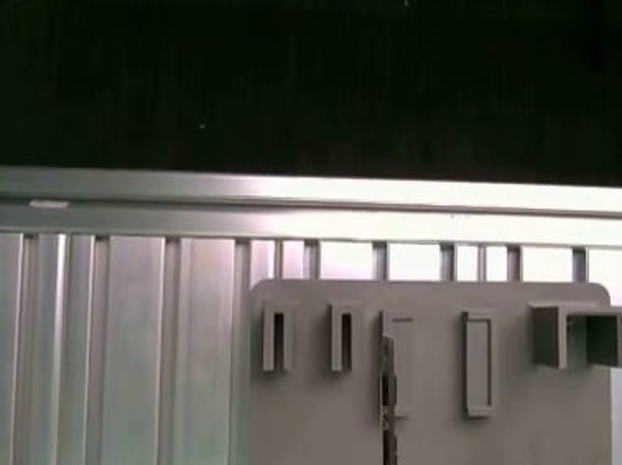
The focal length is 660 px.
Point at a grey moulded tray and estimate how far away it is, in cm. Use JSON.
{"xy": [504, 386], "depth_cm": 37.2}
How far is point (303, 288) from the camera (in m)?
0.369
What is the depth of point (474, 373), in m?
0.363
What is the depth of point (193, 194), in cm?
37.1
